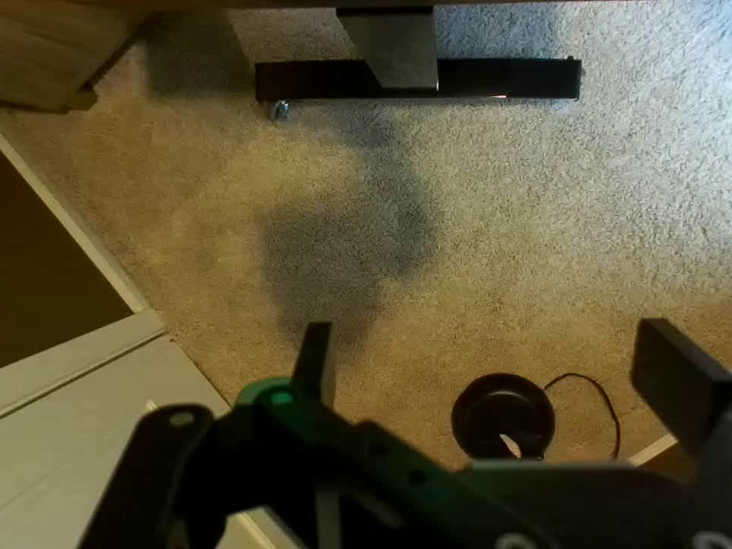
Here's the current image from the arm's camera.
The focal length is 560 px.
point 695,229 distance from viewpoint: 111 centimeters.
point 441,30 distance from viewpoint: 113 centimeters.
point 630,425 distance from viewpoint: 121 centimeters.
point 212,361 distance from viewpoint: 132 centimeters.
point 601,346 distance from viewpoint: 118 centimeters.
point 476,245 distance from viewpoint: 118 centimeters.
